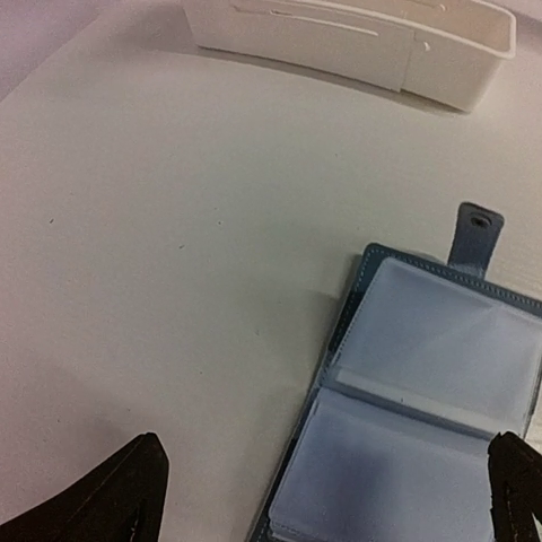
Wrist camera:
1. Ignoring left-right and up-down, how far ahead of the fingers along the tool axis is the card holder @ column 430, row 369?
(a) 3.7cm (b) 2.0cm (c) 12.3cm (d) 6.8cm
(d)
2. In this wrist-cam shot, is the card holder @ column 430, row 369 on the left or the right side of the fingers?
(a) left (b) right
(b)
